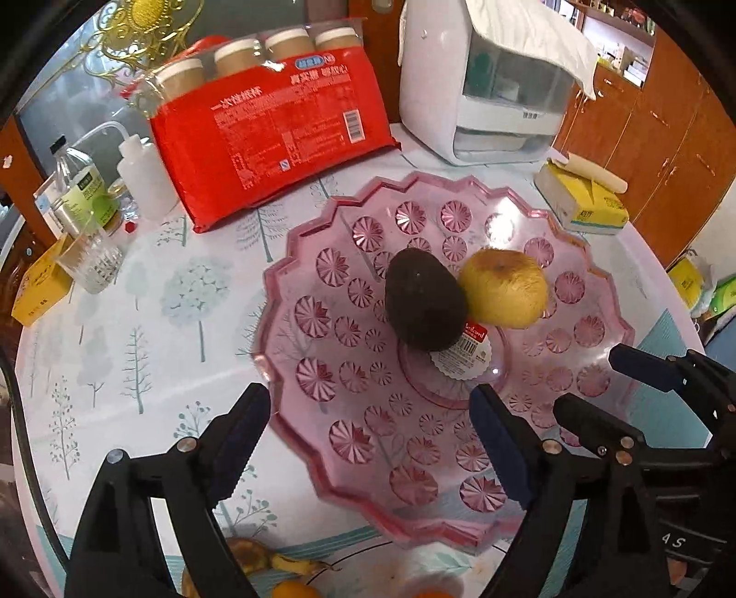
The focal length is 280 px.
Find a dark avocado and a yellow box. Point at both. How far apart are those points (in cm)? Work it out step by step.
Dark avocado: at (425, 300), depth ≈ 18.3 cm
Yellow box: at (583, 206), depth ≈ 26.1 cm
Gap across the image ≈ 26.8 cm
Depth gap = 26.1 − 18.3 = 7.8 cm
Distance = √(gap across the image² + depth gap²) = √(26.8² + 7.8²) = 27.9 cm
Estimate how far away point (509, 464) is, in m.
0.07
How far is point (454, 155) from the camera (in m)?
0.33
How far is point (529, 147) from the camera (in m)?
0.36
